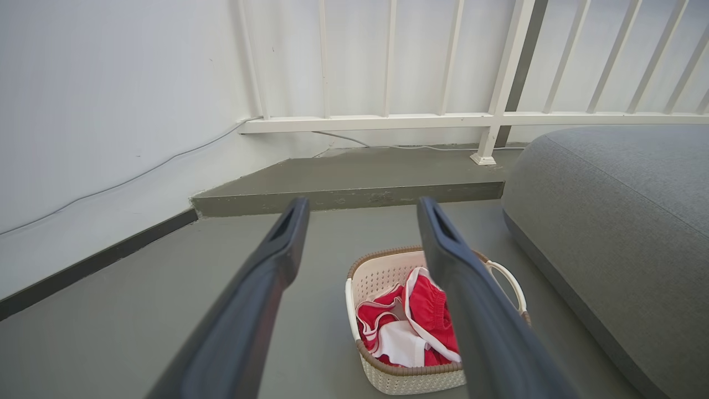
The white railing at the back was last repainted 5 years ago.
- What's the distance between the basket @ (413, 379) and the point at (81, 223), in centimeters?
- 80.4 centimetres.
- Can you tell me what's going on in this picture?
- Two dark gripper fingers reach over a grey floor toward a basket holding red and white fabric, with a grey padded piece of furniture to the right and a white railing behind.
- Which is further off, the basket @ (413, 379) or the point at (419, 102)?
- The point at (419, 102).
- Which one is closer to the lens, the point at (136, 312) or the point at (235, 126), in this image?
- The point at (136, 312).
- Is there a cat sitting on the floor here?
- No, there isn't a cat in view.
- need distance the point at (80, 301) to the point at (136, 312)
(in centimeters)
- 16.0 centimetres.
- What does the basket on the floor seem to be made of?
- Plastic
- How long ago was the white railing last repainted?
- 5 years ago
